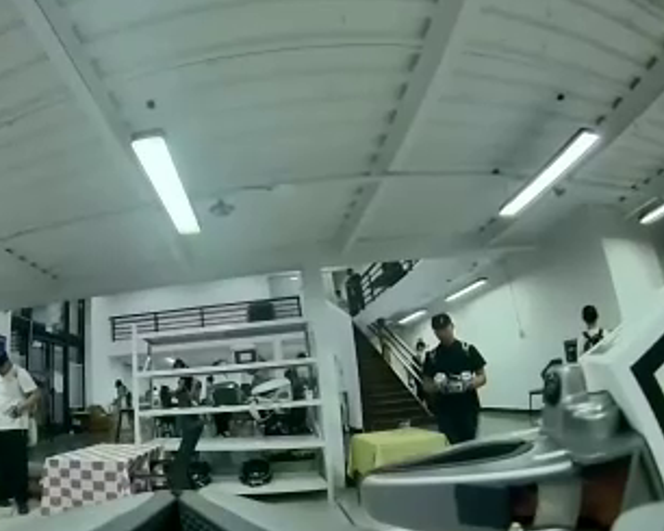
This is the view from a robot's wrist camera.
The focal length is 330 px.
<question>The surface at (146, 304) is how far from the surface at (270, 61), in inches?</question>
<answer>It comes to 192 inches.</answer>
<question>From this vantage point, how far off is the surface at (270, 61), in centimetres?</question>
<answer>I'd estimate 184 centimetres.</answer>
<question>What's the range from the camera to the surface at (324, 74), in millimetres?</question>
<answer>Looks like 2046 millimetres.</answer>
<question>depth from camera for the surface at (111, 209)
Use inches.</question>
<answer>The camera is 100 inches from the surface at (111, 209).</answer>
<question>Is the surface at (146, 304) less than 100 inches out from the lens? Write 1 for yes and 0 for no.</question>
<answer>0</answer>
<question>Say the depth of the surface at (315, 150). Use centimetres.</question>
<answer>Roughly 271 centimetres.</answer>
